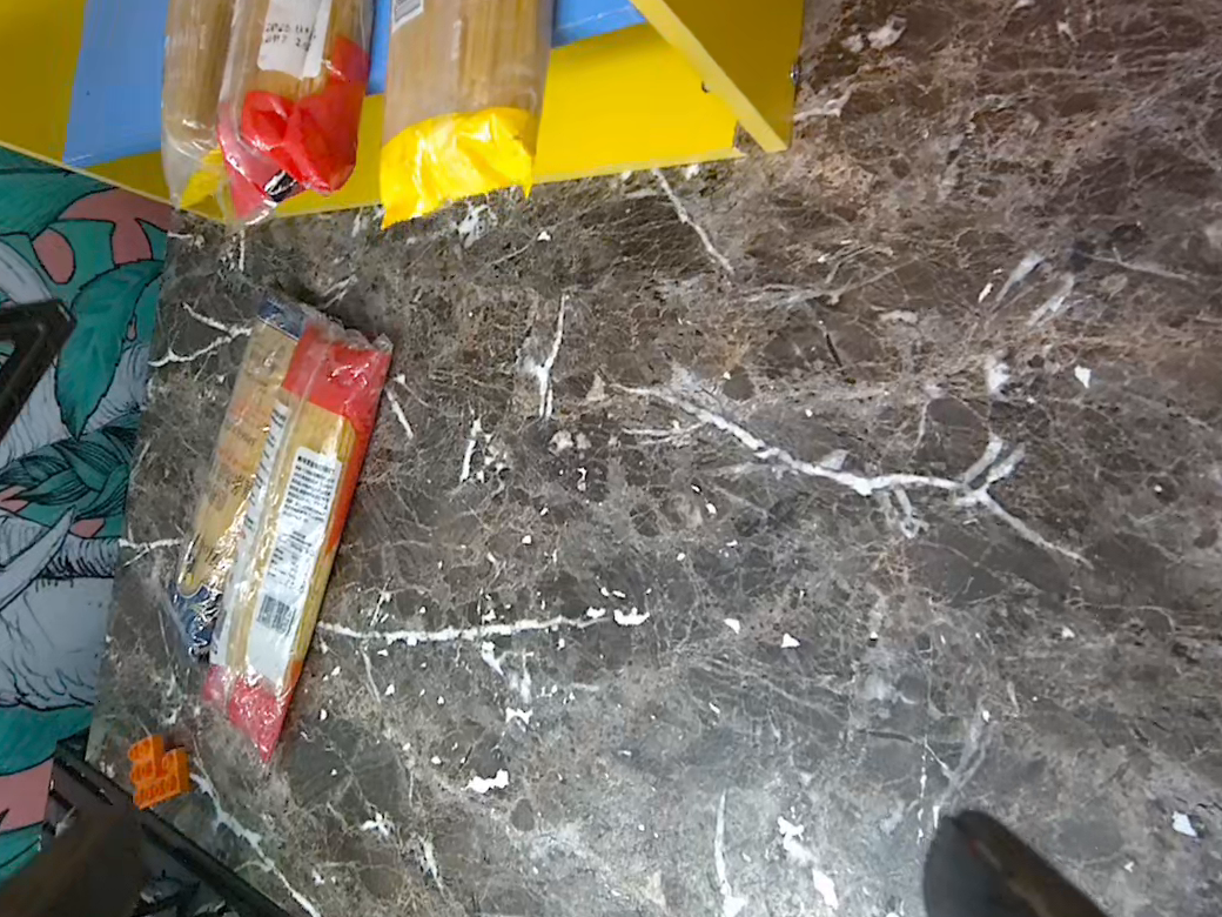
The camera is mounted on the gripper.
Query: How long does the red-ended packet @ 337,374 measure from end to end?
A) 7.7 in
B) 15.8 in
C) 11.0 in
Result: C
